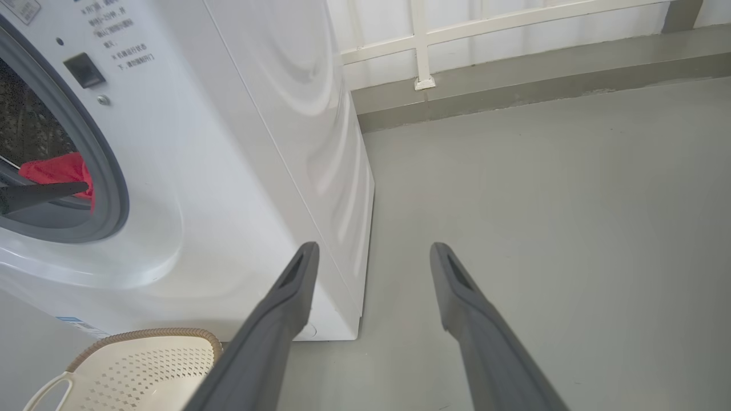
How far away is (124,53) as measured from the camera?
160 millimetres

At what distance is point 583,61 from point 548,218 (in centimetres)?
62.0

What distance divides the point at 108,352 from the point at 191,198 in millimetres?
391

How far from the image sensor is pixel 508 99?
2.718ft

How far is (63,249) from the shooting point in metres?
0.355

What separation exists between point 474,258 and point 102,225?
53.5 centimetres

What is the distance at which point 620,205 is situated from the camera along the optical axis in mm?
501

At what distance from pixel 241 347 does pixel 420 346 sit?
409mm

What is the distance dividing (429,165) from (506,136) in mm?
229

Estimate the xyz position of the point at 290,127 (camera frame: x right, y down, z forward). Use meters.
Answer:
(-0.074, -0.079, 0.281)

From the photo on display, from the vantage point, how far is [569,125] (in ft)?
2.353

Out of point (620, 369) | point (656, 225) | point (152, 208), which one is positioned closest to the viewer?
point (152, 208)

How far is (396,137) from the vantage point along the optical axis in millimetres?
882

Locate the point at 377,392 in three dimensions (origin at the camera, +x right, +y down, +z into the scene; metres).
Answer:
(0.018, 0.260, 0.383)

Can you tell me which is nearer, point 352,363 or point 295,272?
point 295,272

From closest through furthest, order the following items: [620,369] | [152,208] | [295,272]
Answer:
[295,272], [152,208], [620,369]

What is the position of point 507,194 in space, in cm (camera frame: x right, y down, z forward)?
(30.7, -2.2, 59.1)

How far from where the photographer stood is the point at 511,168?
0.649 metres

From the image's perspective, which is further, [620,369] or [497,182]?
[497,182]

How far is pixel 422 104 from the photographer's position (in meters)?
0.855

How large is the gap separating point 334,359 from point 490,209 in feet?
1.346

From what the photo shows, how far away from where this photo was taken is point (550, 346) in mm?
369

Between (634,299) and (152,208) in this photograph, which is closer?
(152,208)
